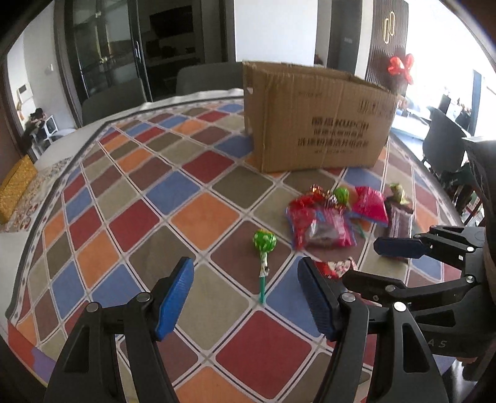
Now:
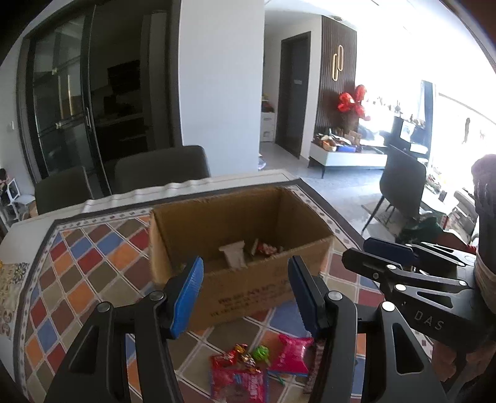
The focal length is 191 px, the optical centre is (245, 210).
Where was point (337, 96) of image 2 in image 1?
[387, 59]
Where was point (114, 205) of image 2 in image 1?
[176, 102]
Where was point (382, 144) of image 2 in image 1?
[428, 117]
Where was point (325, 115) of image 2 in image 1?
[374, 75]
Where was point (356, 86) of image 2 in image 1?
[407, 54]
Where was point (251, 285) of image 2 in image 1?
[341, 109]
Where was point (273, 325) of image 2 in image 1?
[347, 181]
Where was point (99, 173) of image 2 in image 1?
hidden
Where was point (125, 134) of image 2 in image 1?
[169, 74]
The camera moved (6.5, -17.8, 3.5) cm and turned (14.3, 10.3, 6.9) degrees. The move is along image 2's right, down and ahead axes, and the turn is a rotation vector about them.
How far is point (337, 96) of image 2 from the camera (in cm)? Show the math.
In image 1: (387, 59)
Lens distortion: too large to triangulate
Depth ~ 204.7 cm
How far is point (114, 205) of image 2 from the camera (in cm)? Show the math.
In image 1: (176, 102)
Lens distortion: too large to triangulate
Depth ~ 53.3 cm
